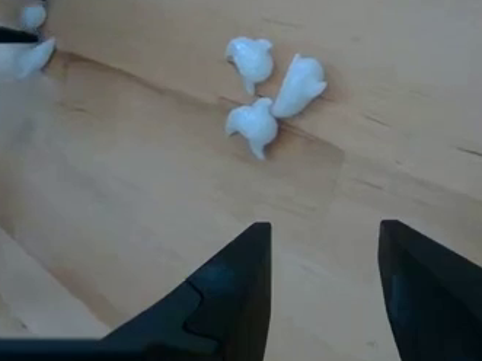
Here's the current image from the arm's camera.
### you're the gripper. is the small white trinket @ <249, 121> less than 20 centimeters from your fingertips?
Yes.

